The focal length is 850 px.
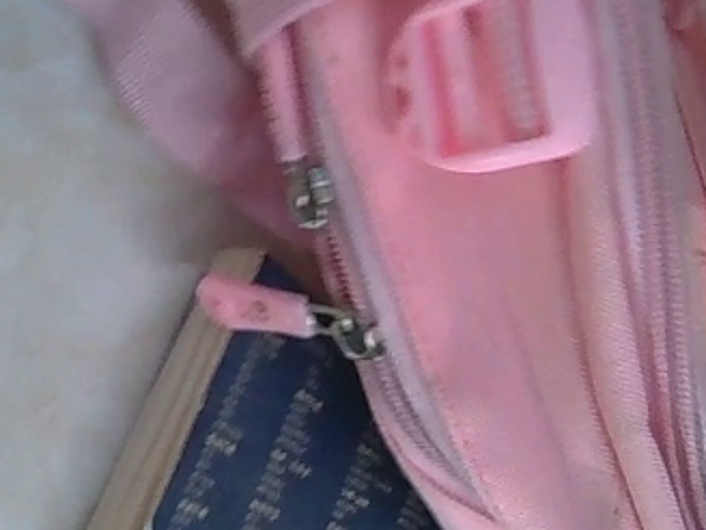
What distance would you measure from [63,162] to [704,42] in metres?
0.139

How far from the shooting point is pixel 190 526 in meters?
0.197

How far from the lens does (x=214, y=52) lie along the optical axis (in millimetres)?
214

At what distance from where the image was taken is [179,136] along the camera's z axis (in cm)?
21.2

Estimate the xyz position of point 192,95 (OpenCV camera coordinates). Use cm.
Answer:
(-4.0, -4.2, 21.3)

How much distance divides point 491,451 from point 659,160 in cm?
6.5

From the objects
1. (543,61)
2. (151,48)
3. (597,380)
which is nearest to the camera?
(543,61)

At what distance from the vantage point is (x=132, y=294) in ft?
0.664

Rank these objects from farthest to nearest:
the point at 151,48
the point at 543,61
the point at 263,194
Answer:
the point at 263,194 > the point at 151,48 > the point at 543,61

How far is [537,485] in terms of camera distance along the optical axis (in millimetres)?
181

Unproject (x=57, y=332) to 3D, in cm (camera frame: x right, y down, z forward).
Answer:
(-6.8, 1.5, 18.8)

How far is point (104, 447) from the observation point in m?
0.196

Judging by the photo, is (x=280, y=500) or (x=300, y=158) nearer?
(x=300, y=158)

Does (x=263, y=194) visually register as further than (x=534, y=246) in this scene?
Yes

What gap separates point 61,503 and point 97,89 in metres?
0.098

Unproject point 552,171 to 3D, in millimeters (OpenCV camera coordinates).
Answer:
(37, -17, 169)

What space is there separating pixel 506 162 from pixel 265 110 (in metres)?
0.086

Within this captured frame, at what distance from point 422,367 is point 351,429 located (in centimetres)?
7.0

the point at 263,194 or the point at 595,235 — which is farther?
the point at 263,194

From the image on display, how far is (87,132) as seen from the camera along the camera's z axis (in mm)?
194

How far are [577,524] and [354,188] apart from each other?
0.084 m

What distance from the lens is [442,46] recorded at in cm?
15.9

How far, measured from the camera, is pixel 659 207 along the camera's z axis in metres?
0.164
